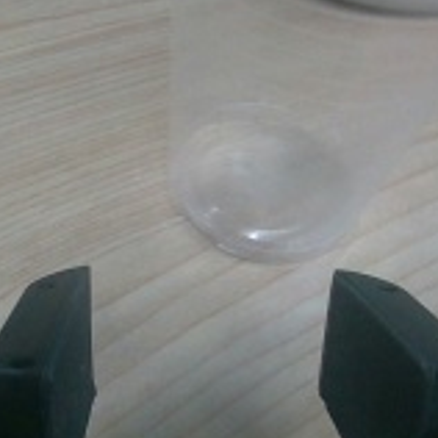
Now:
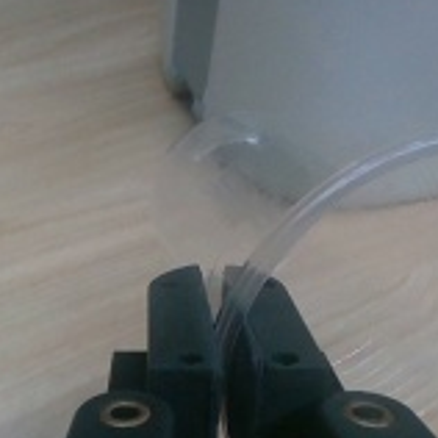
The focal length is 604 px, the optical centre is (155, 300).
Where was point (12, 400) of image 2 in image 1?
out of view
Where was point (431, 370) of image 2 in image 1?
out of view
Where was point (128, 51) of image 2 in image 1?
out of view
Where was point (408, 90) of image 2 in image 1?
out of view
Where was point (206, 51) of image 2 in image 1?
out of view
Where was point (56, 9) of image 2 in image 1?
out of view
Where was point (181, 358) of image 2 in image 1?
on the gripper
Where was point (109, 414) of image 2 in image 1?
on the gripper
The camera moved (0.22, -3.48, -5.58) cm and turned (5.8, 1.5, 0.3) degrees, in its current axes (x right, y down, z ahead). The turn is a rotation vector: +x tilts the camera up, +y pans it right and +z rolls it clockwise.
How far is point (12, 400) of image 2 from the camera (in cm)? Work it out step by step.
Match in image 1: out of view, so can't triangulate
Estimated depth ≈ 19.7 cm
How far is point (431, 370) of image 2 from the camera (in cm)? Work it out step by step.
Match in image 1: out of view, so can't triangulate
Estimated depth ≈ 21.9 cm
